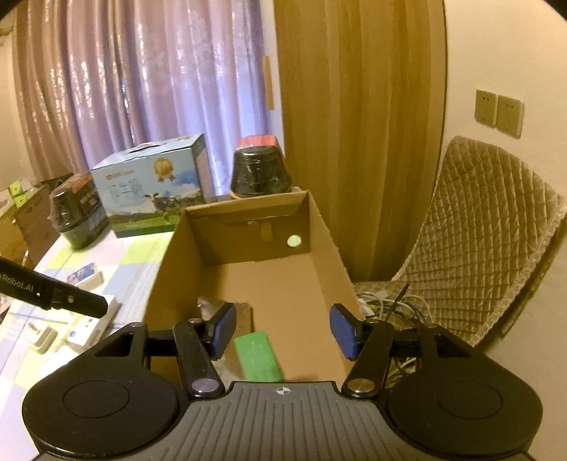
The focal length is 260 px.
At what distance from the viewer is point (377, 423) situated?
44mm

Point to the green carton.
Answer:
(259, 355)

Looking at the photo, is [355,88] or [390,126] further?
[390,126]

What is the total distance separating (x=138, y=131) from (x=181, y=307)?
140.0cm

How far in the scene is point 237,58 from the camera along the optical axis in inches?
44.98

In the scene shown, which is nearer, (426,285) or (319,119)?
(319,119)

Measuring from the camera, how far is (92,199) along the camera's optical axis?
0.595 metres

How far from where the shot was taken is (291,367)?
32.9 centimetres

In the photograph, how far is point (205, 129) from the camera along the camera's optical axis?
1.369 m

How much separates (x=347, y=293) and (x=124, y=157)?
580 millimetres

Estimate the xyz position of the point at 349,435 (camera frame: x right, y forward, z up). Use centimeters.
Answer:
(1.3, 4.2, -3.8)

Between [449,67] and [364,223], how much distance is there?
60.3cm

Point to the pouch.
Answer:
(213, 305)

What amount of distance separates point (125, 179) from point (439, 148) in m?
0.903

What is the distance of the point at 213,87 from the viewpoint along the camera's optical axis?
1.240 m

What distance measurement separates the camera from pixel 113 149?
1344 mm

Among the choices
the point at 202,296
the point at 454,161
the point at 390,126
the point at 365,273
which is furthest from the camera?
the point at 365,273

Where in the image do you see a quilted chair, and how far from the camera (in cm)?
[478,241], 51.7 cm

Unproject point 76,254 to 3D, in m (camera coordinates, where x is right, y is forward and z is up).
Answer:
(-0.572, 0.576, -0.026)

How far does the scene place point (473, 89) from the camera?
1.578ft
